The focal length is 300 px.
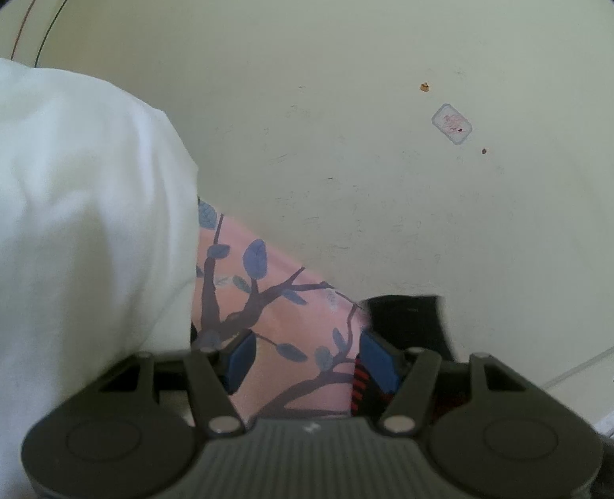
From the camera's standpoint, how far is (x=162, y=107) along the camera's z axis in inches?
10.36

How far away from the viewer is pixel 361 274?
0.302 metres

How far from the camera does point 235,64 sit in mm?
236

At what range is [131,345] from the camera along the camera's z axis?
8.6cm

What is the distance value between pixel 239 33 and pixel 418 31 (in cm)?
16.4

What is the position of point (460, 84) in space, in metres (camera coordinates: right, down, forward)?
(0.136, -0.151, 0.209)

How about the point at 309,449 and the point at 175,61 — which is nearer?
the point at 309,449

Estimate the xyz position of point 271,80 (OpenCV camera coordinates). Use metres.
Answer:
(-0.032, -0.156, 0.239)

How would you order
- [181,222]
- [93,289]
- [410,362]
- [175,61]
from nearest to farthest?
1. [93,289]
2. [410,362]
3. [181,222]
4. [175,61]

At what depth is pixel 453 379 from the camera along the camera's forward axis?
0.260 feet

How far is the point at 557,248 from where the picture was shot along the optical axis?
0.798ft

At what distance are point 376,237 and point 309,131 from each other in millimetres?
119

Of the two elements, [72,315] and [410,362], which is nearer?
[72,315]

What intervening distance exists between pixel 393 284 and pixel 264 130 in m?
0.201

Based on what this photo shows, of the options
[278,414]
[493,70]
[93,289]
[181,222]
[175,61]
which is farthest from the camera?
[175,61]

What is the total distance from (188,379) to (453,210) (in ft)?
0.864

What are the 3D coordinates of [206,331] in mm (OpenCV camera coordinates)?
(-69, 55, 187)

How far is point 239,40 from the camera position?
0.738 ft

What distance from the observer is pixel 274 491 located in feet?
0.123

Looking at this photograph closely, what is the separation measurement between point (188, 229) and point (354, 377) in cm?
17.7

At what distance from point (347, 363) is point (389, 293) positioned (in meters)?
0.098

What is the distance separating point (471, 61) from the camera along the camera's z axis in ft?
0.645

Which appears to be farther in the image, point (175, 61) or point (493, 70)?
point (175, 61)
